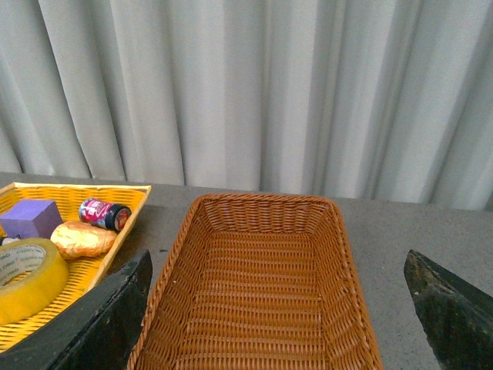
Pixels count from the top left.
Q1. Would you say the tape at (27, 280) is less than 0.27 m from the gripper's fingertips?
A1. no

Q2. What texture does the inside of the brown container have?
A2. It has a woven, wicker-like texture.

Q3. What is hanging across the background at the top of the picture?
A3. A white curtain

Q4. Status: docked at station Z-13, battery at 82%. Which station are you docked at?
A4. I am docked at station Z-13.

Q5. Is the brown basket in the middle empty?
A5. Yes, there is nothing in the brown basket.

